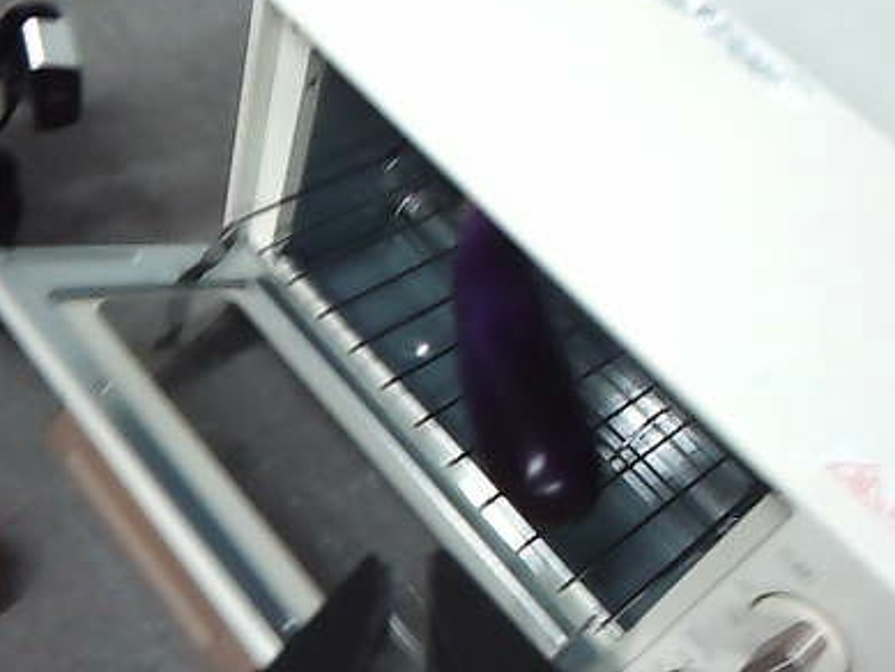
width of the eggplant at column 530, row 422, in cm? 4.8 cm.
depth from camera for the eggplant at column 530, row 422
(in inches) 17.9 in.
